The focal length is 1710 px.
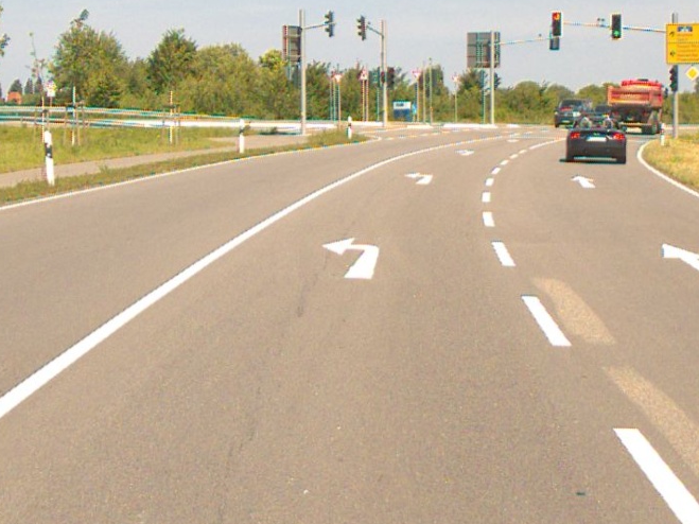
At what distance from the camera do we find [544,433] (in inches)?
327

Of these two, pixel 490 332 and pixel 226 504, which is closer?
pixel 226 504

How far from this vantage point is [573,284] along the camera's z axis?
15422mm

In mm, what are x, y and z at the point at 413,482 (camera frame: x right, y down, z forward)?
(263, 866, 7223)

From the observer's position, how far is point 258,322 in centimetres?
1235

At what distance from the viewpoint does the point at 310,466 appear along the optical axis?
750 centimetres

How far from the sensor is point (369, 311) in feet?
42.7

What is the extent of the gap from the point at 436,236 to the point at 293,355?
10304 mm

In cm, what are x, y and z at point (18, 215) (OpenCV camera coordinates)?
(-458, -60, 2357)

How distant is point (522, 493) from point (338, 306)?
6511 millimetres

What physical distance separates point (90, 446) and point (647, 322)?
5.93m

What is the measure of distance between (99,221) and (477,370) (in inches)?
520

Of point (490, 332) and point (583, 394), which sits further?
point (490, 332)

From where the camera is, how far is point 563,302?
1400 centimetres

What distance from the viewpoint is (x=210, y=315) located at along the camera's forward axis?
42.0 ft

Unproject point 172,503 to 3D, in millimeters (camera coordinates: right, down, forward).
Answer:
(-687, 888, 6711)

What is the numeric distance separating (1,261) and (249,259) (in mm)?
2492

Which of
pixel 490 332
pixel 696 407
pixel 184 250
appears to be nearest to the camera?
pixel 696 407

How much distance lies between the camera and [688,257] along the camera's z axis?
62.3 ft

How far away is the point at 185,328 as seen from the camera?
11910mm

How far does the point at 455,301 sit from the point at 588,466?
21.2ft

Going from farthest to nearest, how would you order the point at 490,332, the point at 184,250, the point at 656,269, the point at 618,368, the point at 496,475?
1. the point at 184,250
2. the point at 656,269
3. the point at 490,332
4. the point at 618,368
5. the point at 496,475

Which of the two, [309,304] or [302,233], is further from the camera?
[302,233]
